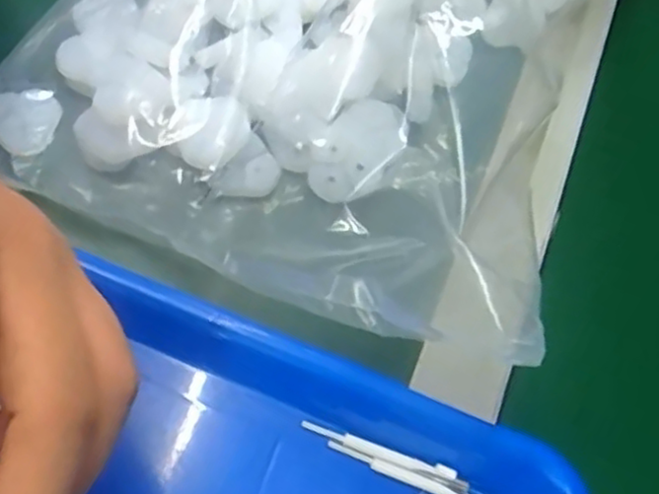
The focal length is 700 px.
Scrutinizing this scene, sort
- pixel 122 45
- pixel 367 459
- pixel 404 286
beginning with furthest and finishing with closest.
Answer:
pixel 122 45 → pixel 367 459 → pixel 404 286

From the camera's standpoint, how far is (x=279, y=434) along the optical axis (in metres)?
0.298

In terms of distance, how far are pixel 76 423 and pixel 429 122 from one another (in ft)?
0.843

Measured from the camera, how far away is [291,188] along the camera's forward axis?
1.169ft

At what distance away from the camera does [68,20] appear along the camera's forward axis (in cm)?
37.0

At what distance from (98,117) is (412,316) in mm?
179

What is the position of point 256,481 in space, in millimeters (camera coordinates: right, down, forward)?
(-31, 94, 289)

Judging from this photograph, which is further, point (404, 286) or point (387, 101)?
point (387, 101)

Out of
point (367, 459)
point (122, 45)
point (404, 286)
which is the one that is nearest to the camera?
point (404, 286)

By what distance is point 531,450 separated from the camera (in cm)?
29.1

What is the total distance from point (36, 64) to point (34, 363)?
24.3cm

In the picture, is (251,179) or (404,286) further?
(251,179)

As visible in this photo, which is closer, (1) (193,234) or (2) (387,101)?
(1) (193,234)

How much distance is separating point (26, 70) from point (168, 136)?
101 mm

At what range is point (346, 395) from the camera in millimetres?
297

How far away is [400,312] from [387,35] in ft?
0.555

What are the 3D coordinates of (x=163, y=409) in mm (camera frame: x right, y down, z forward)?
(-71, 68, 295)

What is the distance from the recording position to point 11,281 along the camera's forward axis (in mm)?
168

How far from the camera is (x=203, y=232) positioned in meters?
0.303

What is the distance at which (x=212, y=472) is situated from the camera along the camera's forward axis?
0.288 metres

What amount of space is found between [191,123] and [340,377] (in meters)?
0.129

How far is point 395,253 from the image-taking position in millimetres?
280

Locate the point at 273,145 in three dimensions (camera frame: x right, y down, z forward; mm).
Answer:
(-30, -53, 355)
